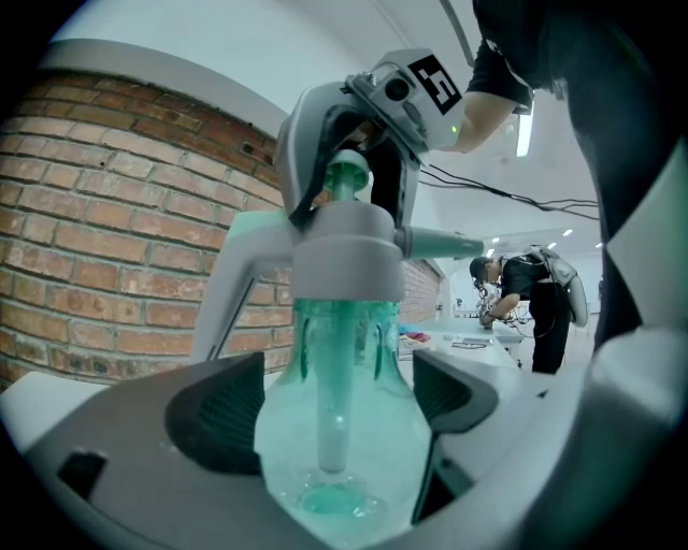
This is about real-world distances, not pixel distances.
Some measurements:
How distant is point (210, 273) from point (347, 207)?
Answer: 14.3 inches
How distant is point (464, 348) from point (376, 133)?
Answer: 31.3 inches
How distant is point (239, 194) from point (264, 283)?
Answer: 9.4 inches
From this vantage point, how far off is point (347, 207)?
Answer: 2.9 inches
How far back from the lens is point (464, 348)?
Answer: 21.9 inches
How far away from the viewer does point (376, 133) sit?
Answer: 4.1 inches
